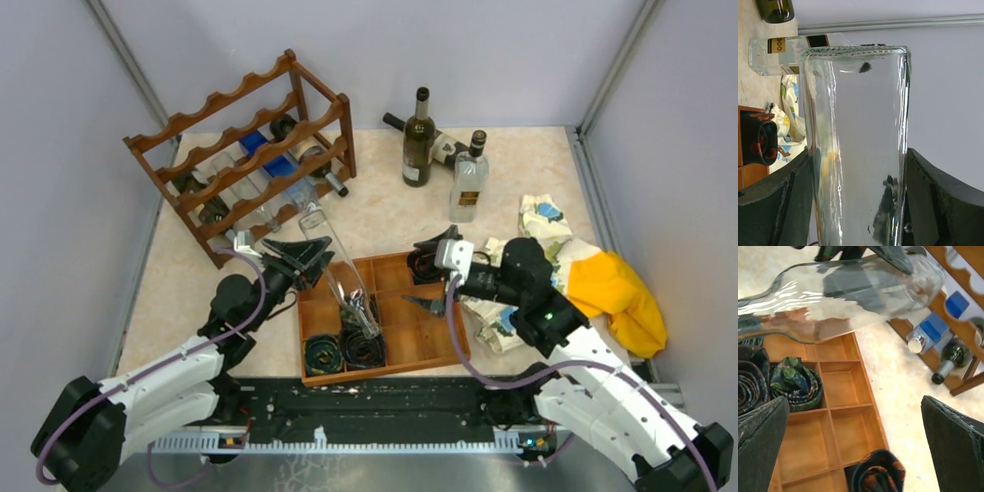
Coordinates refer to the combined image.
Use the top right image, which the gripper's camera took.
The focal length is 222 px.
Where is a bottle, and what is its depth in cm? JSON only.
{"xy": [858, 128], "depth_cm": 11.2}
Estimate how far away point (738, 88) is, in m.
0.402
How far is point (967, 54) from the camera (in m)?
0.875
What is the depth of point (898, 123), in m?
0.114
